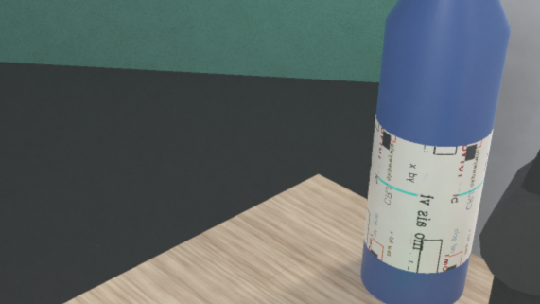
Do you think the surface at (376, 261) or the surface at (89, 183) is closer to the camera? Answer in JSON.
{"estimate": "surface at (376, 261)"}
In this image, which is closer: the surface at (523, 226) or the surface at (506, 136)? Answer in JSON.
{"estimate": "surface at (523, 226)"}
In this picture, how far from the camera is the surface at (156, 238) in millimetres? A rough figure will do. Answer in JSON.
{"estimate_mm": 2393}
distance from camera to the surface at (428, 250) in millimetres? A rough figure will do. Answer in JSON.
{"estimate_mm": 666}
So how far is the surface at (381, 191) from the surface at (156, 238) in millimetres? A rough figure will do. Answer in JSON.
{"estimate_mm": 1790}
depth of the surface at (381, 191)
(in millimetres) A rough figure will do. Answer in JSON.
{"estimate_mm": 665}
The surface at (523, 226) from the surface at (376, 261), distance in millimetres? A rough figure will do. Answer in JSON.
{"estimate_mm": 245}
